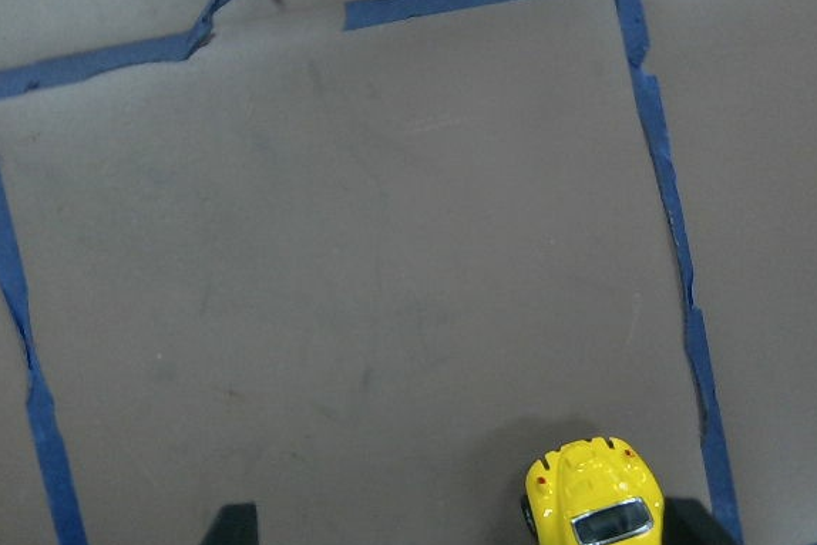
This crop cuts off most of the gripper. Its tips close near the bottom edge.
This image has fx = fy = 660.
### If we only count the gripper's forward direction, how far is the car at 592,500 from the fingertips (centimetres)? Format: JSON
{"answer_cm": 6.1}

### Does the car at 592,500 lie left or right of the jaws? Format: JSON
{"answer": "right"}

